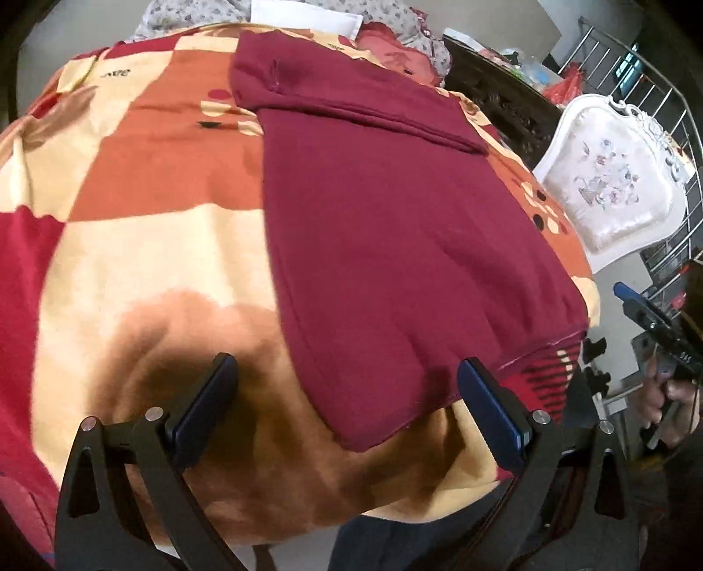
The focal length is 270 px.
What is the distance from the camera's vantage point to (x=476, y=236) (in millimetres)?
214

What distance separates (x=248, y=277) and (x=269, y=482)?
0.096 m

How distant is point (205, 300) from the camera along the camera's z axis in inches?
4.46

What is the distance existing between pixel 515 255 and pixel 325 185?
0.632ft

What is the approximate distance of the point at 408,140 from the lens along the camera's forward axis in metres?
0.275

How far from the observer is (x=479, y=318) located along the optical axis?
0.158m

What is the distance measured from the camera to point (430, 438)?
122 millimetres

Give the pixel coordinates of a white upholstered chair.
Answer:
(610,175)

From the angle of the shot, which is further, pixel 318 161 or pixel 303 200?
pixel 318 161

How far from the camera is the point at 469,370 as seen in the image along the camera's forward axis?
96 millimetres

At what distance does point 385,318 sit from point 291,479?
0.292ft

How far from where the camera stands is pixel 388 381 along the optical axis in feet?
0.387

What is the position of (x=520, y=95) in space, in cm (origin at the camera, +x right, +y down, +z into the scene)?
(80.5, -88.8, 82.0)

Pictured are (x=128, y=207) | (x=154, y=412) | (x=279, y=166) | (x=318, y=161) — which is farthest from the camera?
(x=318, y=161)

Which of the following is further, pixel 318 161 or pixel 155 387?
pixel 318 161

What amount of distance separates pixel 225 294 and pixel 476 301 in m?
0.152

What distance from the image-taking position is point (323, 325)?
0.123 meters

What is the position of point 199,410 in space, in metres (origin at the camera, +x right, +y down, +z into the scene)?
(-0.048, 0.040, 0.071)
